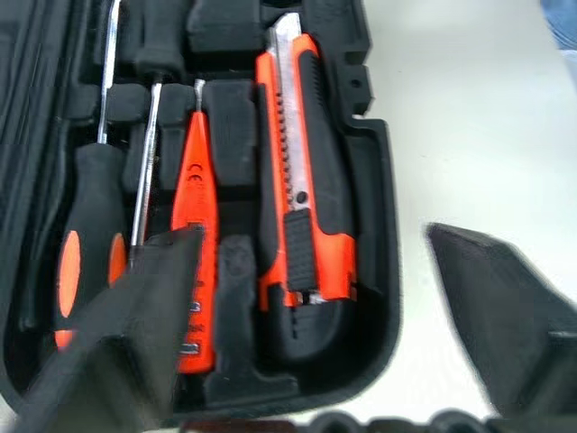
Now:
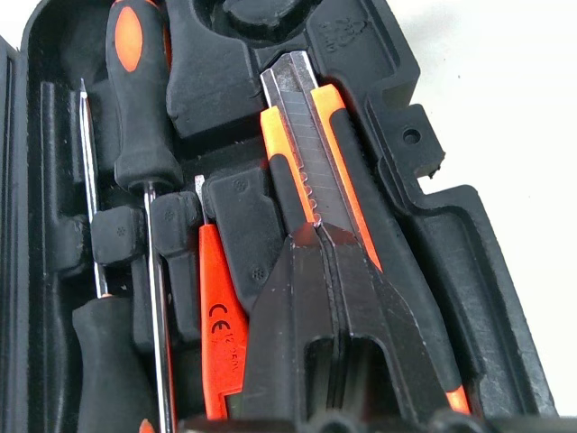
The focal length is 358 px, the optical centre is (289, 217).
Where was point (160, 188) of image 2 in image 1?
[167, 79]
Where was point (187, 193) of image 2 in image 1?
[189, 87]
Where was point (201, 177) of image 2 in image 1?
[201, 80]
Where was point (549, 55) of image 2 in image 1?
[460, 72]
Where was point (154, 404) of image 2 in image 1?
[128, 227]
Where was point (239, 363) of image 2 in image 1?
[204, 203]
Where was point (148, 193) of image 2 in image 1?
[156, 81]
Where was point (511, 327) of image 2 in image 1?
[388, 204]
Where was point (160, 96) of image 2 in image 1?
[181, 17]
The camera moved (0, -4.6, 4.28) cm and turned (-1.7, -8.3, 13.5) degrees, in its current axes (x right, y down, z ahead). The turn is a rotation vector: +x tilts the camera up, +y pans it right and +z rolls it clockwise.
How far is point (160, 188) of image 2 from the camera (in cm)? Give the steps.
Same point in image 1: (167, 79)
Lens distortion: small
With the camera's turn undone = (167, 79) rotated by (1.7, 8.3, -13.5) degrees = (193, 98)
Shift in y = 98 - 188 = -90 px
Pixels from centre = 98 - 217 = -119 px
Depth = (focal length · move down - pixels from centre · move ahead) / shift = (358 · (-4.6) - (-119) · 4.28) / (-90) = (-1646.8 - (-509.32)) / (-90) = -1137.48 / (-90) = 12.6 cm
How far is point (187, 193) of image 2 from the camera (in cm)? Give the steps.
Same point in image 1: (189, 87)
Lens distortion: small
With the camera's turn undone = (189, 87) rotated by (1.7, 8.3, -13.5) degrees = (214, 100)
Shift in y = 100 - 193 = -93 px
Pixels from centre = 100 - 217 = -117 px
Depth = (focal length · move down - pixels from centre · move ahead) / shift = (358 · (-4.6) - (-117) · 4.28) / (-93) = (-1646.8 - (-500.76)) / (-93) = -1146.04 / (-93) = 12.3 cm
